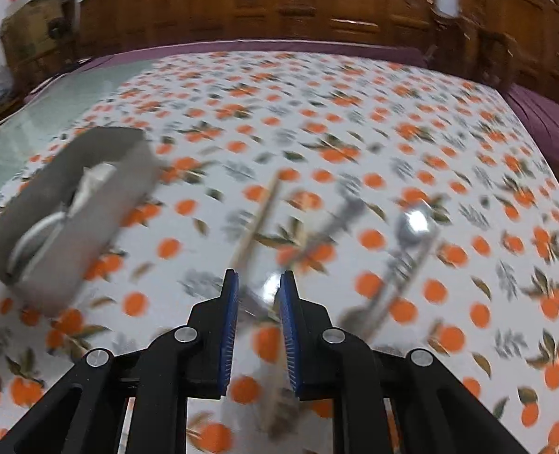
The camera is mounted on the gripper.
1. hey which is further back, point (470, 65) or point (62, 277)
point (470, 65)
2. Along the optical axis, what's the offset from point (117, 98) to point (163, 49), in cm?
65.8 cm
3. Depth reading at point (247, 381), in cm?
16.3 cm
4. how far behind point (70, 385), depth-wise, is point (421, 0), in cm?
74.5 cm
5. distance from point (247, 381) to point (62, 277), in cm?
16.9 cm
